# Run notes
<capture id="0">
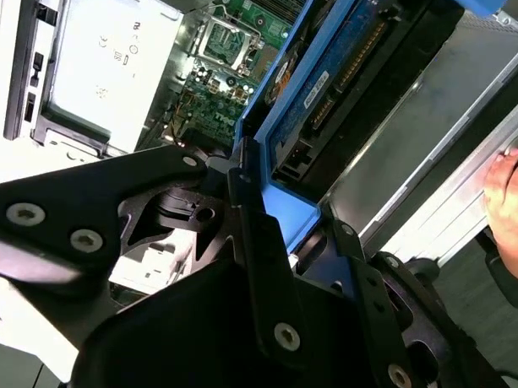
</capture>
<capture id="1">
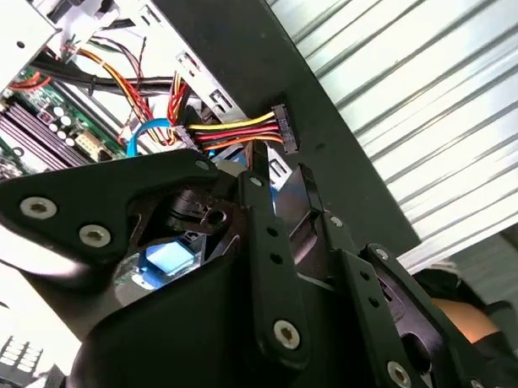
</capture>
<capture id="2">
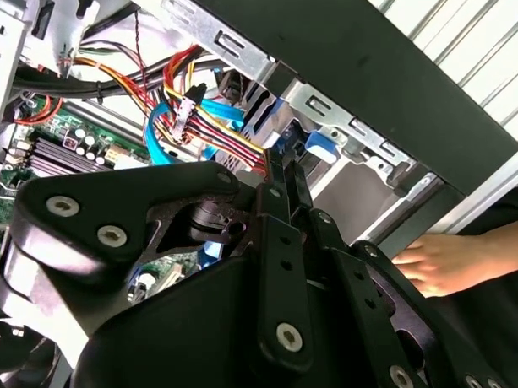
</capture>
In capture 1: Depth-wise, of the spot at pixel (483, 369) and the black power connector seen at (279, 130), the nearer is the spot at pixel (483, 369).
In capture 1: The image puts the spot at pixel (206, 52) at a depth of 14.1 centimetres.
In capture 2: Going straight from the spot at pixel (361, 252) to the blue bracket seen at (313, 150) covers 6.5 centimetres.
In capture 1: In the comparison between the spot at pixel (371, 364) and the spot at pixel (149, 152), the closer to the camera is the spot at pixel (371, 364).
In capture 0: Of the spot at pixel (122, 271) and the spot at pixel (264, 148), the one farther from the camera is the spot at pixel (122, 271).
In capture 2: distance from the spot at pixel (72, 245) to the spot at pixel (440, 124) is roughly 15.8 centimetres
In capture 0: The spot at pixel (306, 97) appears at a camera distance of 14.2 centimetres.
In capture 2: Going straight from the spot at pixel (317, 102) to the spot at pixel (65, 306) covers 12.1 centimetres.
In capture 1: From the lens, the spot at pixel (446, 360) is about 8.8 centimetres away.
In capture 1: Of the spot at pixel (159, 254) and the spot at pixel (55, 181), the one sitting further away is the spot at pixel (159, 254).
